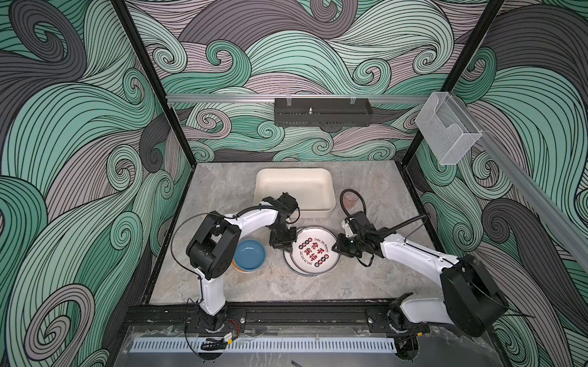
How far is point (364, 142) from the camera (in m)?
1.20
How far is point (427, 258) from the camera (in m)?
0.50
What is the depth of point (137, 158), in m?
0.83
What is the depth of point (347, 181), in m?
1.18
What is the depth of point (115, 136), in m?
0.73
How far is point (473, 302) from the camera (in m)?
0.42
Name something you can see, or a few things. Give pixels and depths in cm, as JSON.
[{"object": "white slotted cable duct", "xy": [309, 344], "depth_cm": 71.0}, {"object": "black base rail", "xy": [144, 316], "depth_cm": 76.2}]
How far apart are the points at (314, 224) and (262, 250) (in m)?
0.28
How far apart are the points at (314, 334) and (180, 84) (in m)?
1.09
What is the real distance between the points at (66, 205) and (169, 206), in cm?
48.4
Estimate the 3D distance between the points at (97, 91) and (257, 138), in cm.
65.7
